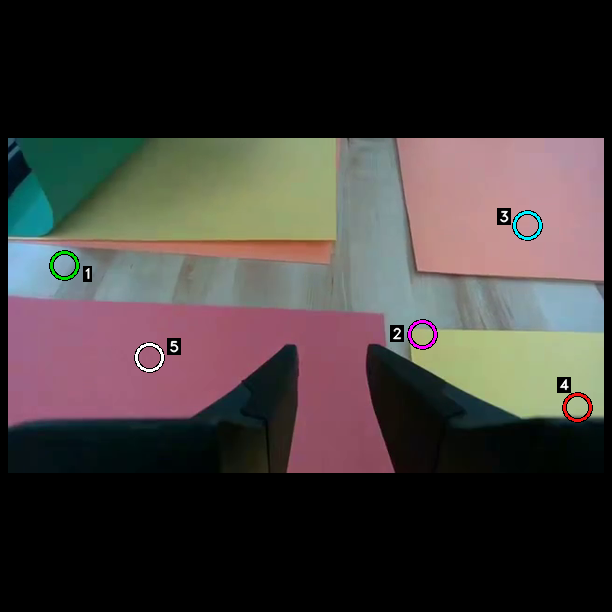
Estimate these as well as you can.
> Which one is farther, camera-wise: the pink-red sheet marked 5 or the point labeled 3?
The point labeled 3 is the farther one.
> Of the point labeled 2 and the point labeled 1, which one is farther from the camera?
The point labeled 1, by depth.
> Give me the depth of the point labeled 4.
Roughly 172 millimetres.
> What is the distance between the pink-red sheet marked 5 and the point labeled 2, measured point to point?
Best guess: 179 millimetres.
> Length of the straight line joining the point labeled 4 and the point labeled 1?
Estimated: 367 millimetres.
